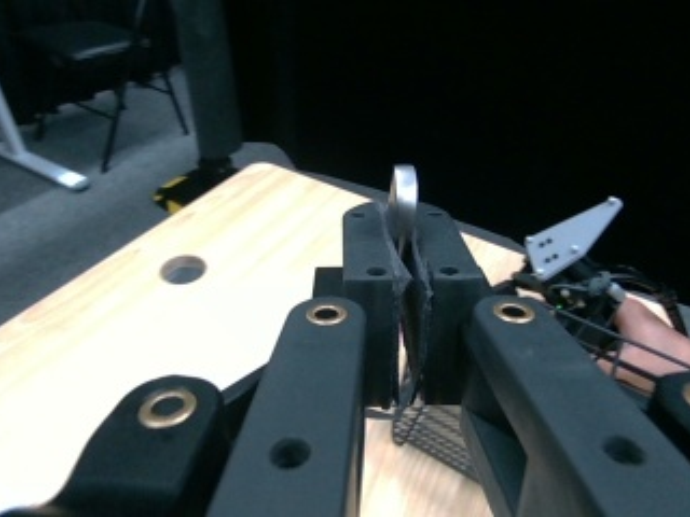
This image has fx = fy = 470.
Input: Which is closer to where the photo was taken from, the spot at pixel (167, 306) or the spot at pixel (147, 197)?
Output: spot at pixel (167, 306)
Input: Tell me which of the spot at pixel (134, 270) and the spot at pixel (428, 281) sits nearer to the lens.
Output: spot at pixel (428, 281)
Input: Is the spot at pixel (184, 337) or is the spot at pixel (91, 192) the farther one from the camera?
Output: spot at pixel (91, 192)
